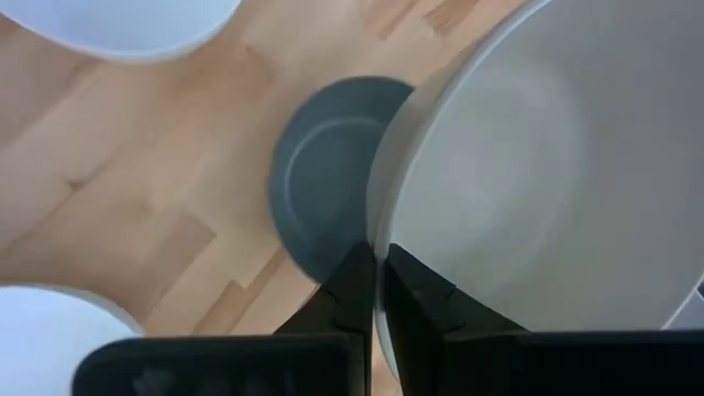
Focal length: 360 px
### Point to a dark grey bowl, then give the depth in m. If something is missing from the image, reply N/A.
(320, 177), 0.270 m

